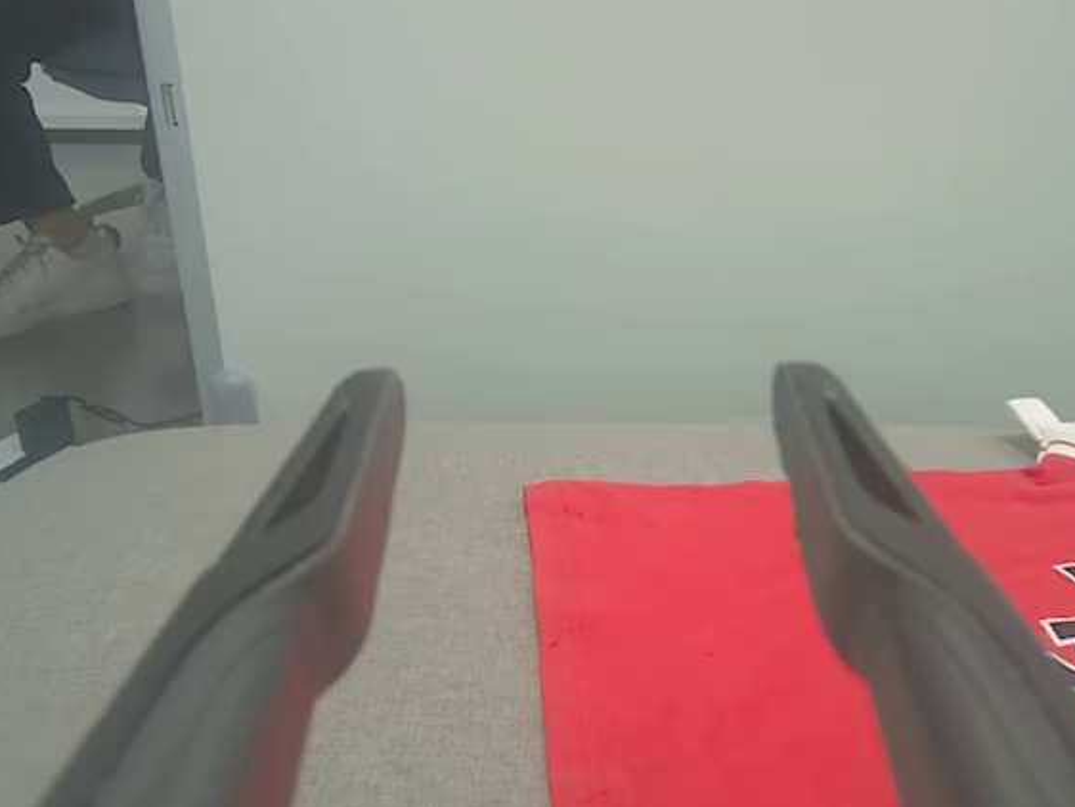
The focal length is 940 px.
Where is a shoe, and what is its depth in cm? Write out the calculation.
Location: (152, 285)
Endpoints: (139, 196), (157, 296)
Size in pixels = sqrt((157 - 139)^2 + (296 - 196)^2) = 102 px
True size: about 19.4 cm
Distance = focal length * true size / size in pixels = 940 * 19.4 / 102 = 178.8 cm
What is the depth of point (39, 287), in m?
1.641
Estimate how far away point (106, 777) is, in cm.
6.0
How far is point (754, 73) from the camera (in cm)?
73.9
